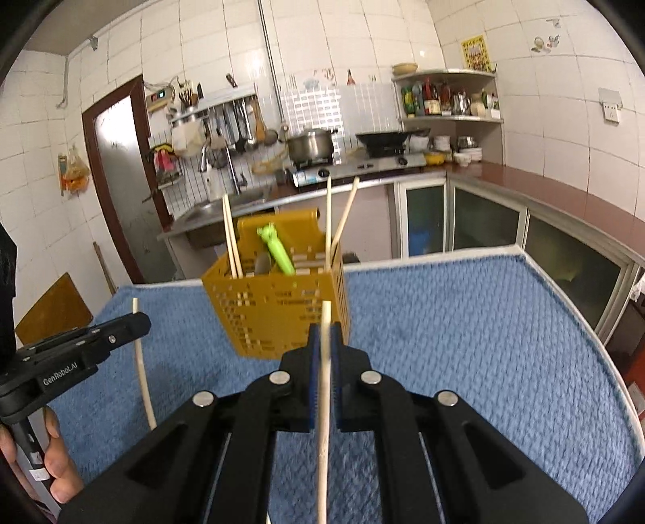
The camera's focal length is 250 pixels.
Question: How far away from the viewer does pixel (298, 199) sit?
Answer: 42.0 inches

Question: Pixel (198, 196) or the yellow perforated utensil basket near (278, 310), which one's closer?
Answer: the yellow perforated utensil basket near (278, 310)

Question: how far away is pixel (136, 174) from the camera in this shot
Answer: 53.3 inches

